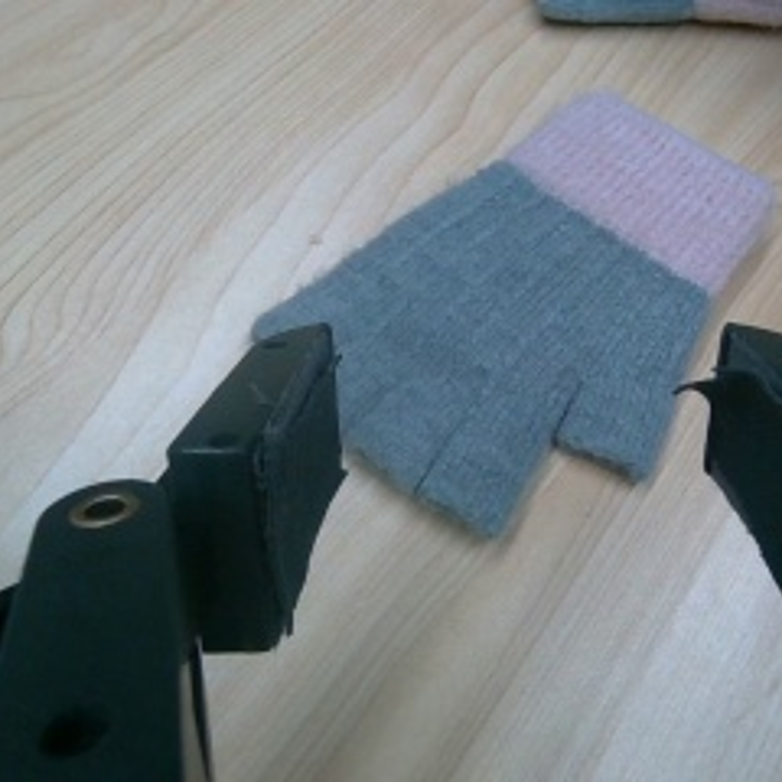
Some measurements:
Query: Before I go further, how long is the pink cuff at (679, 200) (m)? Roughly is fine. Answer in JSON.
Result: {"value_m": 0.08}
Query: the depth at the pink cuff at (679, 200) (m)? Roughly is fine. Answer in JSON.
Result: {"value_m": 0.23}
